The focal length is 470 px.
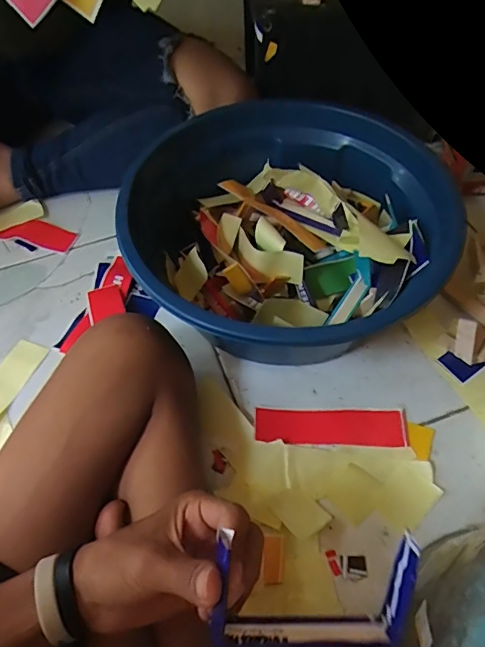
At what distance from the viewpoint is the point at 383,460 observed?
46.8cm

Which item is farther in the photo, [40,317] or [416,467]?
[40,317]

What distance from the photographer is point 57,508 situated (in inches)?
14.36

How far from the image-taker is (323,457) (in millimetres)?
473

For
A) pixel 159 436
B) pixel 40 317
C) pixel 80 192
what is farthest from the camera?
pixel 80 192

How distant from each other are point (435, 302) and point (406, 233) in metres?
0.111

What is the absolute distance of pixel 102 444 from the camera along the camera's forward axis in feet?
1.293

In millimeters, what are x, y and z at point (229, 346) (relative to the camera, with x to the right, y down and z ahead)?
(-15, 27, 541)

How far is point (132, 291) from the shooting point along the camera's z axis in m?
0.595

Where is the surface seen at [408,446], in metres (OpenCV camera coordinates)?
(0.169, 0.126, 0.476)

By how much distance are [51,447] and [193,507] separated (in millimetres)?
135

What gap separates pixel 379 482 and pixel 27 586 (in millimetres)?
315

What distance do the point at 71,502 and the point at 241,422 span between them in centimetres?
18.8

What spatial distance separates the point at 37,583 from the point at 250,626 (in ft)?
0.475

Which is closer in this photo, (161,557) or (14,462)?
(161,557)

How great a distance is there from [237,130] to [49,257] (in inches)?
11.99

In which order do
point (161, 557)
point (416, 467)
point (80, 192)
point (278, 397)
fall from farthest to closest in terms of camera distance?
1. point (80, 192)
2. point (278, 397)
3. point (416, 467)
4. point (161, 557)

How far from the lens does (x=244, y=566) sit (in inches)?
10.79

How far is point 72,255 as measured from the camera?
2.101ft

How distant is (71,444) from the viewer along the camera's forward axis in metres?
0.381

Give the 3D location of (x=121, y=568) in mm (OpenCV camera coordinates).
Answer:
(-74, 150, 287)

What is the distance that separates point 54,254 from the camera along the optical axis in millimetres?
639
